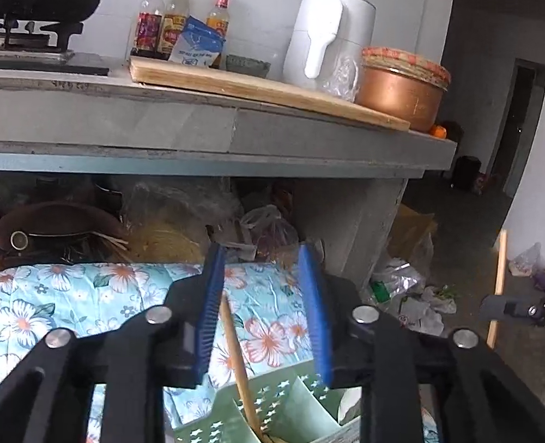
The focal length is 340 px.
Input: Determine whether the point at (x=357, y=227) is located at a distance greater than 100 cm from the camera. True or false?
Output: false
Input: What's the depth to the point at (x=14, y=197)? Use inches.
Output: about 22.6 in
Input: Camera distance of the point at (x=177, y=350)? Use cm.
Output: about 7.7 cm
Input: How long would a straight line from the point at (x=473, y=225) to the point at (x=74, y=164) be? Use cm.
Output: about 320.4 cm
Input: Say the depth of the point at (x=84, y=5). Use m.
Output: about 0.376 m
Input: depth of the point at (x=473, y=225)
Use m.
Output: about 2.740 m
